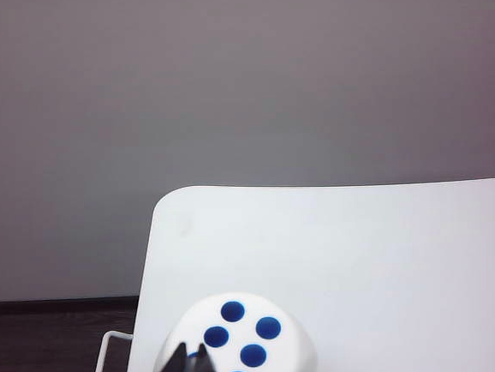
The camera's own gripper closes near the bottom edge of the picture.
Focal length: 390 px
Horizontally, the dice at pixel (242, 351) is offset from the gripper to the right.
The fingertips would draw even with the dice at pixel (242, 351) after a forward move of 8.9 cm.
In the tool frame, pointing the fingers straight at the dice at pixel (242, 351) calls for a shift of 1.7 cm to the right and 10.3 cm down.
